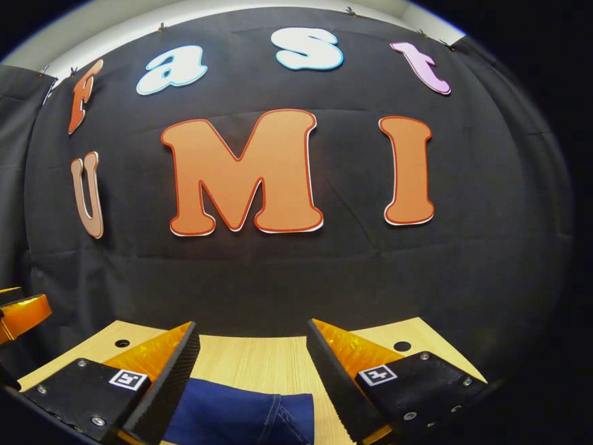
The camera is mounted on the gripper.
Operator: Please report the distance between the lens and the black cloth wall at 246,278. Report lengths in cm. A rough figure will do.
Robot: The camera is 52 centimetres from the black cloth wall at 246,278.
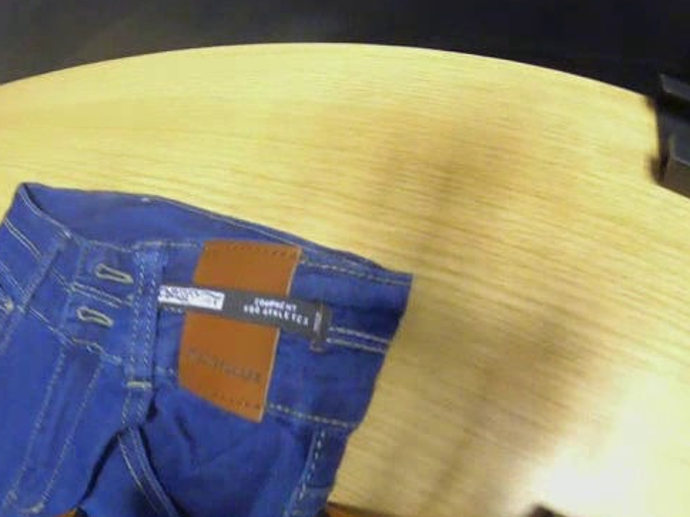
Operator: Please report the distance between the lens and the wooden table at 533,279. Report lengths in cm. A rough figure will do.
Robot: The camera is 16 centimetres from the wooden table at 533,279.
